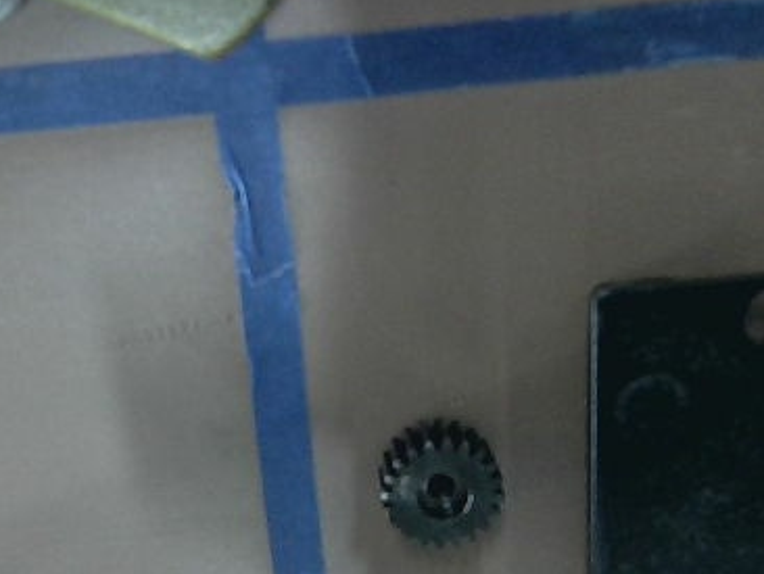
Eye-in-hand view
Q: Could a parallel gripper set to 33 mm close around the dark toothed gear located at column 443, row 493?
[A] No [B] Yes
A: [B] Yes
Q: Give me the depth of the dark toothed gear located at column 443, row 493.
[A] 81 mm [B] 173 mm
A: [B] 173 mm
